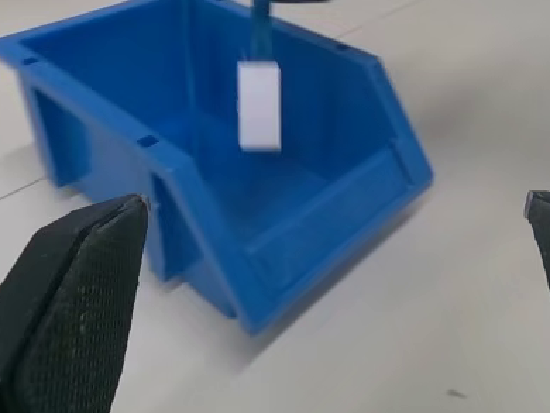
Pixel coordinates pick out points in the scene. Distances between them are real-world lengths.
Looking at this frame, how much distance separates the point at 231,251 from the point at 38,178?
0.160m

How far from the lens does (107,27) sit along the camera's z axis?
275 millimetres

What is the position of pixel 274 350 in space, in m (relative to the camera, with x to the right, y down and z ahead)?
(0.000, 0.056, 0.223)

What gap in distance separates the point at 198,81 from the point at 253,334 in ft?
0.576

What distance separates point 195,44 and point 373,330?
0.182 metres

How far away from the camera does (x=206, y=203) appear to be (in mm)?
187

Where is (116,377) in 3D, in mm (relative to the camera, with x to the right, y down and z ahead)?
(-25, 26, 90)

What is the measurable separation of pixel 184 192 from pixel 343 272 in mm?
97

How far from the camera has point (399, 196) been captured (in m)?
0.244

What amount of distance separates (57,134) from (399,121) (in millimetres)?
161

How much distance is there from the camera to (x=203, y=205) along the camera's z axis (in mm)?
186

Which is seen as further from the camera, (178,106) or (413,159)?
(178,106)

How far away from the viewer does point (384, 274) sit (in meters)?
0.252

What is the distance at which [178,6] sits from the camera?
0.295 m

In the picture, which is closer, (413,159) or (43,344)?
(43,344)

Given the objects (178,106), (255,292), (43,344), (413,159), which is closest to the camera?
(43,344)

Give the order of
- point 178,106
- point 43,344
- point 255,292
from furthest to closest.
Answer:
point 178,106
point 255,292
point 43,344

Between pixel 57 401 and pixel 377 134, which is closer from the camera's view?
pixel 57 401

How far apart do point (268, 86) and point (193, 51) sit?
108 millimetres

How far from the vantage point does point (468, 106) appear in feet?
1.187

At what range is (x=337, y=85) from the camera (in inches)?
10.09

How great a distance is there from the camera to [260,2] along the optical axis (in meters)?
0.213

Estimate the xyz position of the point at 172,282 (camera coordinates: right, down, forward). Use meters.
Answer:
(-0.044, 0.032, 0.243)
